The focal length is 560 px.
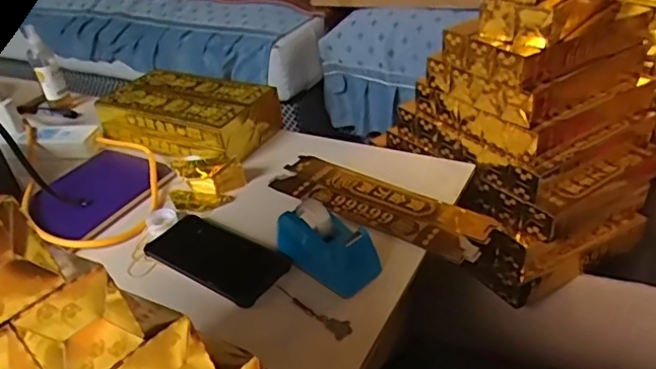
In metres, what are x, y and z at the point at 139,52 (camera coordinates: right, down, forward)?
(-0.567, -0.399, 1.699)

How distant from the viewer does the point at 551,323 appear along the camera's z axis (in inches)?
31.34

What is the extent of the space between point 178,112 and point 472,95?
40.9 centimetres

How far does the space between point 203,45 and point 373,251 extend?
1.14 meters

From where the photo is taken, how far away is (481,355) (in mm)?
857

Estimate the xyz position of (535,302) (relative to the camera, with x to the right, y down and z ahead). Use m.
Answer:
(0.293, 0.167, 0.797)

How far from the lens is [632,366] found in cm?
77.6

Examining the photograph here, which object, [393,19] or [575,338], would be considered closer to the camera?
[575,338]

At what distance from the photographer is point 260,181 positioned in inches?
29.28

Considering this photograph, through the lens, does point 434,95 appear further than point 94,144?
No

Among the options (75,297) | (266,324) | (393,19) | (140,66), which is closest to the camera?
(75,297)

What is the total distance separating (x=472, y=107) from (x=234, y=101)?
13.24 inches

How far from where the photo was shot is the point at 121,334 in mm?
259

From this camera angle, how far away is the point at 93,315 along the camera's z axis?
252mm

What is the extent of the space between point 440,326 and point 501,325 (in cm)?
9.0

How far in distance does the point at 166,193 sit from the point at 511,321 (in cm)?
52.4

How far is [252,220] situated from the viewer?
68.5 cm

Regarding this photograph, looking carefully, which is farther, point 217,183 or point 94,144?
point 94,144

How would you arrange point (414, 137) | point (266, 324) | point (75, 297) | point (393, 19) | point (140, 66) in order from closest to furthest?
point (75, 297) < point (266, 324) < point (414, 137) < point (393, 19) < point (140, 66)

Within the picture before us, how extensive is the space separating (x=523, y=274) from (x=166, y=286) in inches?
17.32

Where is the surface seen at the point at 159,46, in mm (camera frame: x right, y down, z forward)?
(-491, -405, 1649)

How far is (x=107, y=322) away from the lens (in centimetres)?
25.6

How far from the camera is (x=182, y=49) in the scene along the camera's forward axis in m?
1.60
